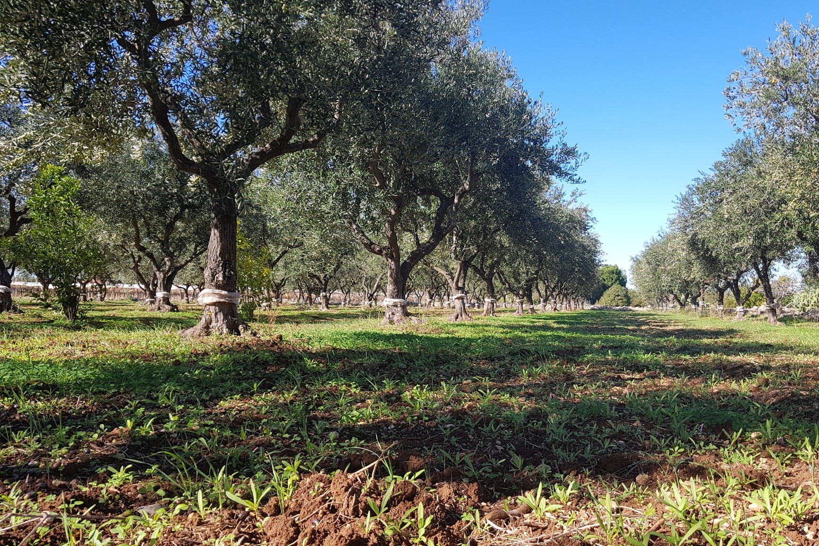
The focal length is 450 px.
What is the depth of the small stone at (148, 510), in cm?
303.9
